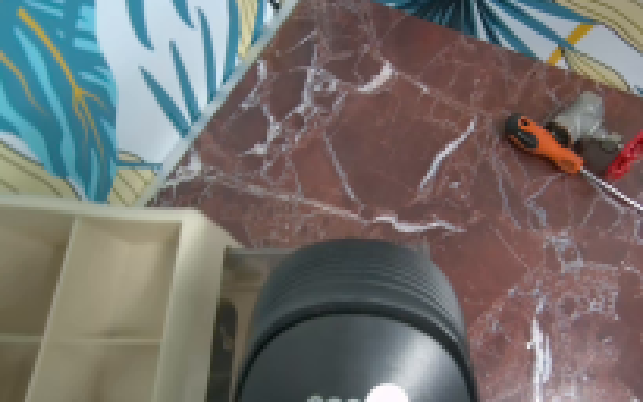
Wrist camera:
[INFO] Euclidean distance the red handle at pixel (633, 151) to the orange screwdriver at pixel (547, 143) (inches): 3.4
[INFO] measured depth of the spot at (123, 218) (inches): 6.8
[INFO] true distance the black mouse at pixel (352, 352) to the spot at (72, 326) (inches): 6.1
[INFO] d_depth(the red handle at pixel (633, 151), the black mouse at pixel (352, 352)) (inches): 11.4
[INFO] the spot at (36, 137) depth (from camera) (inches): 15.7
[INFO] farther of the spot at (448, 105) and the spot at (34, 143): spot at (448, 105)
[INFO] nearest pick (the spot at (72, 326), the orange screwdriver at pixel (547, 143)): spot at (72, 326)
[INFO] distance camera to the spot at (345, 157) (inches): 18.6
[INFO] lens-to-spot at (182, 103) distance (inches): 21.2
